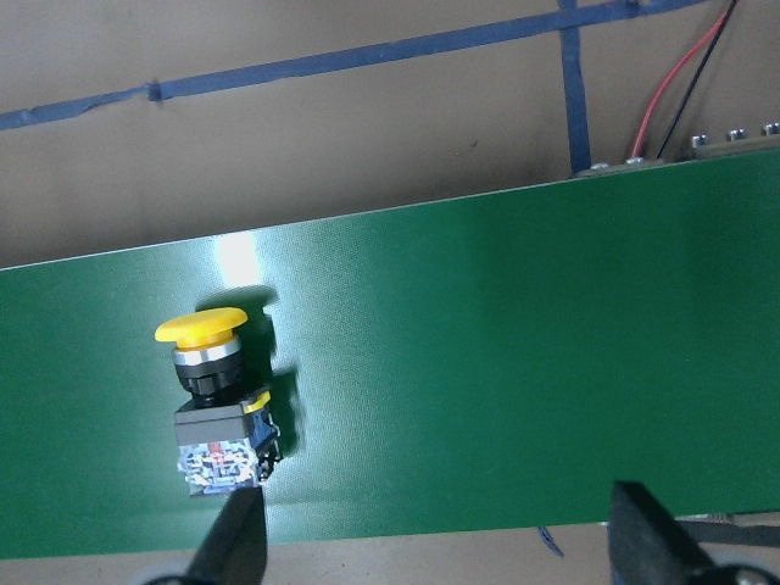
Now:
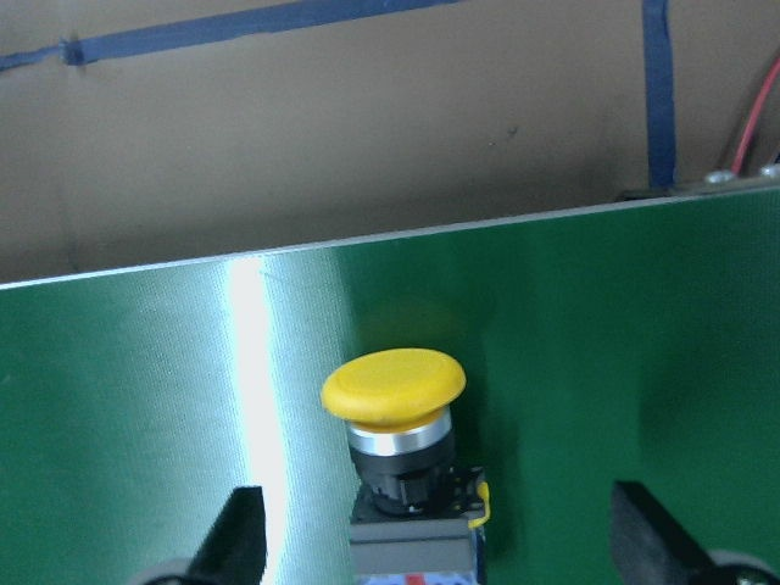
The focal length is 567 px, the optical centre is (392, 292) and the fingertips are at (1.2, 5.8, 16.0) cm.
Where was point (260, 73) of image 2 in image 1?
[291, 105]
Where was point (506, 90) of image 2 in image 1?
[468, 115]
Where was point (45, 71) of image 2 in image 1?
[133, 105]
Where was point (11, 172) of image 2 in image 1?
[105, 179]
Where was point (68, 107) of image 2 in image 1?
[149, 132]
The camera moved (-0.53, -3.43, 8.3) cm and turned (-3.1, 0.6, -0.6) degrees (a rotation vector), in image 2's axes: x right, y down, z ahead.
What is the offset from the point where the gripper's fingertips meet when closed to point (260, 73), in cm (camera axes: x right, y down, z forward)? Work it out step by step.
In image 1: (291, 105)
Lens distortion: small
With the camera's turn undone = (291, 105) rotated by (3.1, -0.6, 0.6) degrees = (285, 69)
Parallax in x = 285 - 260 = 25 px
Pixels from centre = 285 - 392 = -107 px
Depth = (focal length × move right - pixels from centre × move ahead) / parallax = (567 × (-0.53) - (-107) × 8.3) / 25 = (-300.51 - (-888.1)) / 25 = 587.59 / 25 = 23.5 cm
Right of the camera = (x - centre x) × depth / focal length = (260 - 392) × 23.5 / 567 = -5.5 cm
Down from the camera = (y - centre y) × depth / focal length = (73 - 292) × 23.5 / 567 = -9.1 cm
Offset = (right, down, depth) - fingertips = (-5.5, -9.1, 23.5) - (1.2, 5.8, 16.0) = (-6.7, -14.9, 7.5) cm
Would closing now pinch that exact spot? no
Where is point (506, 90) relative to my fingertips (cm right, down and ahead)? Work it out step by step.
In image 1: (468, 115)
Lens distortion: small
With the camera's turn undone = (468, 115) rotated by (3.1, -0.6, 0.6) degrees = (465, 82)
Parallax in x = 465 - 506 = -41 px
Pixels from centre = 465 - 392 = 73 px
Depth = (focal length × move right - pixels from centre × move ahead) / parallax = (567 × (-0.53) - 73 × 8.3) / (-41) = (-300.51 - 605.9) / (-41) = -906.41 / (-41) = 22.1 cm
Right of the camera = (x - centre x) × depth / focal length = (506 - 392) × 22.1 / 567 = 4.4 cm
Down from the camera = (y - centre y) × depth / focal length = (90 - 292) × 22.1 / 567 = -7.9 cm
Offset = (right, down, depth) - fingertips = (4.4, -7.9, 22.1) - (1.2, 5.8, 16.0) = (3.2, -13.7, 6.1) cm
Would closing now pinch that exact spot? no
